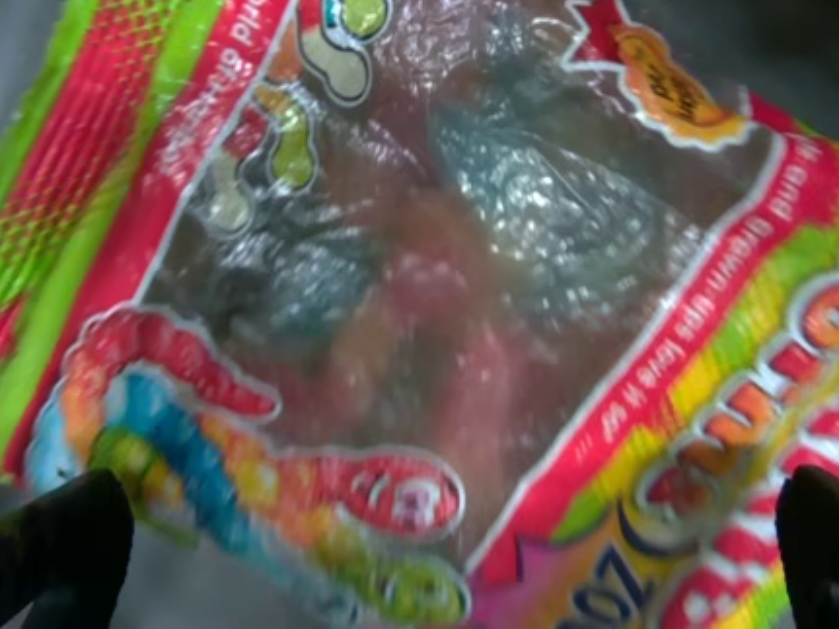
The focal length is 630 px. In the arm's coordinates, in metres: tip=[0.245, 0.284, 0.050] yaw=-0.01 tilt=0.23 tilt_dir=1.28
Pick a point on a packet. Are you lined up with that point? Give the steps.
Packet: at (409, 275)
Spot straight below the gripper: (450, 486)
Gap right in the image ≈ -0.006 m
Gap up in the image ≈ 0.034 m
Image right, in the arm's axes = (cos(yaw), sin(yaw)) = (cos(-0.01), sin(-0.01)) = (1.000, -0.010)
Image up, in the arm's axes = (-sin(yaw), cos(yaw)) = (0.010, 1.000)
Move = gap right × image right + gap up × image up = -0.006 × (1.000, -0.010) + 0.034 × (0.010, 1.000) = (-0.006, 0.034) m
New position = tip + move = (0.245, 0.284) + (-0.006, 0.034) = (0.239, 0.318) m
Length of the move = √((-0.006)² + 0.034²) = 0.035 m
Lined up (within 0.02 m)? 0.035 ≥ 0.02, so no
